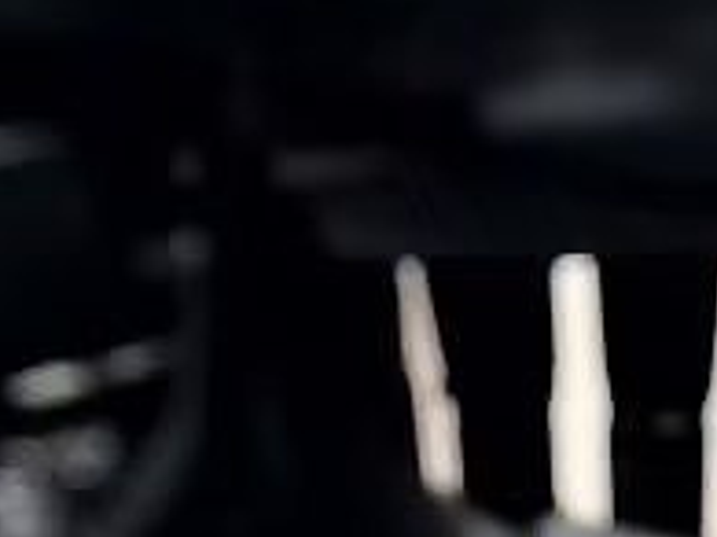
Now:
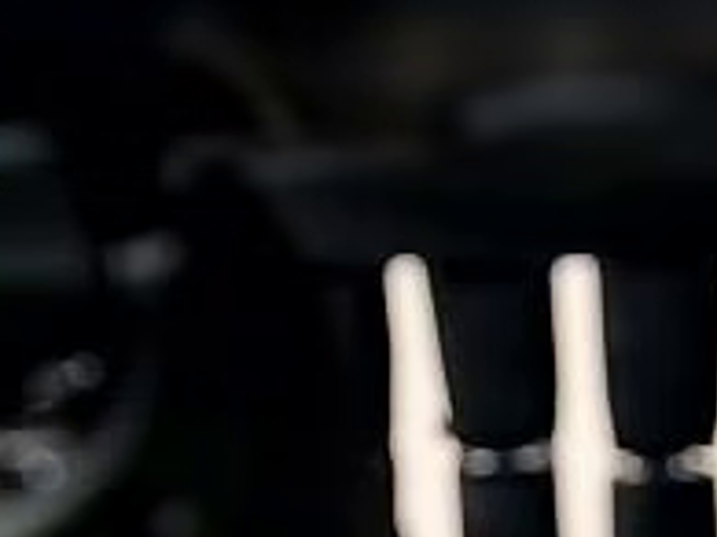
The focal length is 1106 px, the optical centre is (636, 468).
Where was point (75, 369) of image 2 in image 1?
on the gripper
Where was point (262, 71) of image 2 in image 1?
on the gripper
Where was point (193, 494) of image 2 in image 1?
on the gripper
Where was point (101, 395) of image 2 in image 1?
on the gripper
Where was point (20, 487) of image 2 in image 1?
on the gripper
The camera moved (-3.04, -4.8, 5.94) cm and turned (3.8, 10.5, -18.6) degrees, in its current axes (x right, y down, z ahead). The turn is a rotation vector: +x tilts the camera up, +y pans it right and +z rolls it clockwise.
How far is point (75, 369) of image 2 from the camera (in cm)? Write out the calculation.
Same point in image 1: it moves with the camera, so can't triangulate
Depth ~ 6.2 cm
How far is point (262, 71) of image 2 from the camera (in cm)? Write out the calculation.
Same point in image 1: it moves with the camera, so can't triangulate
Depth ~ 5.4 cm
